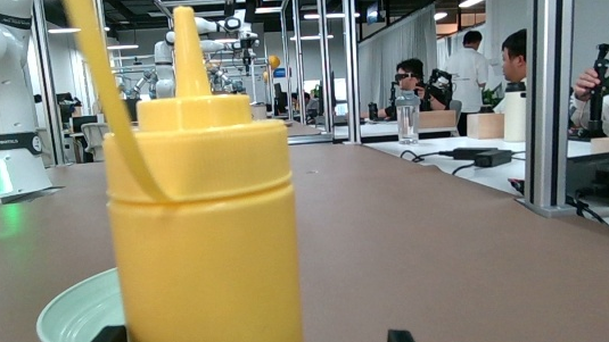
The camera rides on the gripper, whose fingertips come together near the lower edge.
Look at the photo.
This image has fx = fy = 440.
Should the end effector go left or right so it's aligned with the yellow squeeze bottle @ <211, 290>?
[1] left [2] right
1
